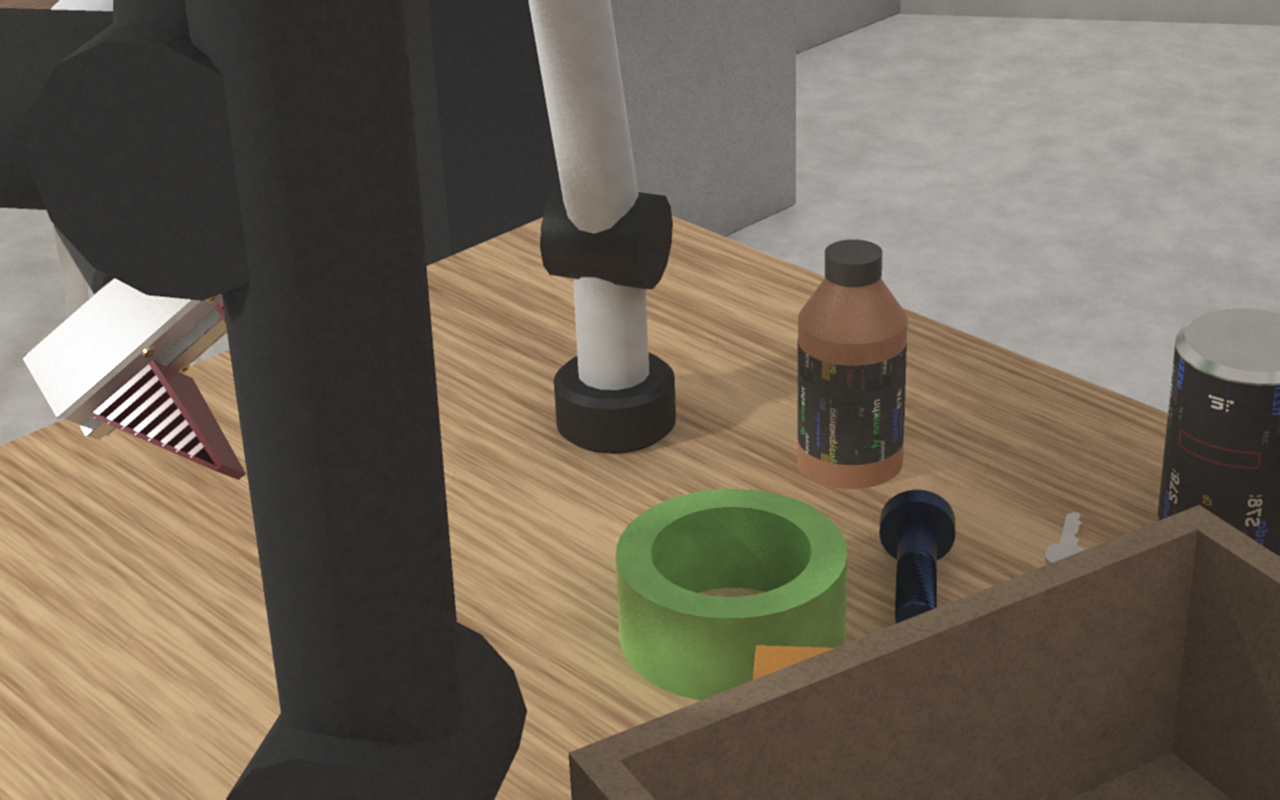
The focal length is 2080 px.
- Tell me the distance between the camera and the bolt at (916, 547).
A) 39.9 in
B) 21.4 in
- A
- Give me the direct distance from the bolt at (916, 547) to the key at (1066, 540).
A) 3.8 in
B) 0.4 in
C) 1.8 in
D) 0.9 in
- A
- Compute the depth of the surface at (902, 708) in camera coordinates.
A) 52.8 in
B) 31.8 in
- B
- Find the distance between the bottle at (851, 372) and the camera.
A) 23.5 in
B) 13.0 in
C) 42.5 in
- C
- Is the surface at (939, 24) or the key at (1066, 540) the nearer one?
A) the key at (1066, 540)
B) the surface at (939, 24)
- A
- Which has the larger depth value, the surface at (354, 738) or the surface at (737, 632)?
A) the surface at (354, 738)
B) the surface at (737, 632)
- B
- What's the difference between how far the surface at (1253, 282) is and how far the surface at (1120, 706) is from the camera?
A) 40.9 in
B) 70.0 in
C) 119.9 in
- B
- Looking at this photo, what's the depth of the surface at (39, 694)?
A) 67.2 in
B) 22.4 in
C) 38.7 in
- C
